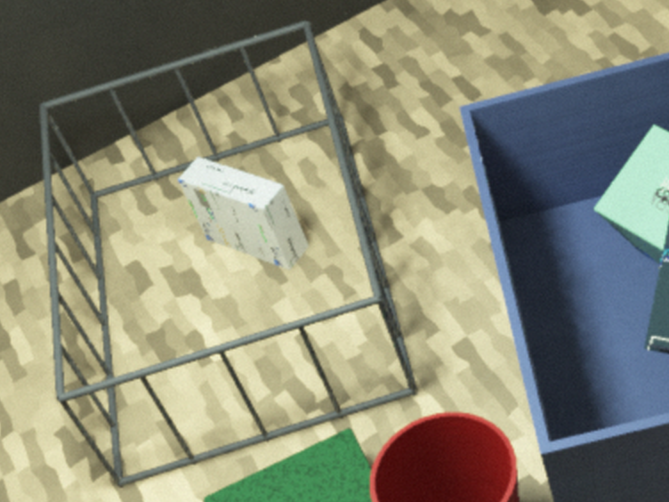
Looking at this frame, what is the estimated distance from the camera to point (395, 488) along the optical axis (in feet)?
2.899

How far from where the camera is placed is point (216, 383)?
1.073 metres

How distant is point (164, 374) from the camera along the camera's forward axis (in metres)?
1.091

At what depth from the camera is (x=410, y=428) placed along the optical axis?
0.876 m

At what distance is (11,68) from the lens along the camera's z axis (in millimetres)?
1196

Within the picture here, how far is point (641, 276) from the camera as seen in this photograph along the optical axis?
3.378 feet
